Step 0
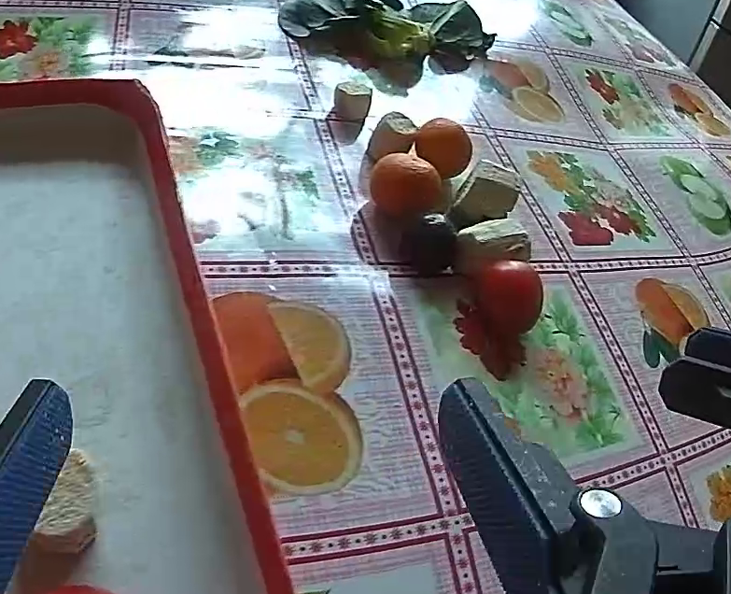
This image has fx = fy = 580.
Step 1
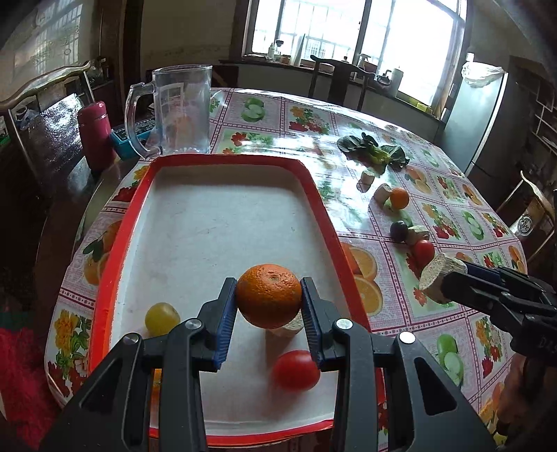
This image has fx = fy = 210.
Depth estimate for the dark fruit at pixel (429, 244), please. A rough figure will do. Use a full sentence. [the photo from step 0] Seen from the camera, the dark fruit at pixel (429, 244) lies at a depth of 269mm.
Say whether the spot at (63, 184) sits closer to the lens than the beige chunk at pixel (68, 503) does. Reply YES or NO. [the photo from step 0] NO
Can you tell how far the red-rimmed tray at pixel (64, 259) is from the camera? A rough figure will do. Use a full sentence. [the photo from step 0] Seen from the camera, the red-rimmed tray at pixel (64, 259) lies at a depth of 217mm.
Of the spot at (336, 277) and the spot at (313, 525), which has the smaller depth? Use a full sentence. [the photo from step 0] Comparing how far the spot at (336, 277) and the spot at (313, 525) are from the camera, the nearer is the spot at (313, 525).
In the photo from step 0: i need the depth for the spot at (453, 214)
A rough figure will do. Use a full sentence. The camera is separated from the spot at (453, 214) by 301mm.
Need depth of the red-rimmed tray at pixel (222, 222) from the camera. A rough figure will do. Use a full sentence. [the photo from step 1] The distance between the lens and the red-rimmed tray at pixel (222, 222) is 229mm.
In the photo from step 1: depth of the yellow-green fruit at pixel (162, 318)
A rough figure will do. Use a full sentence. The picture puts the yellow-green fruit at pixel (162, 318) at a depth of 131mm.
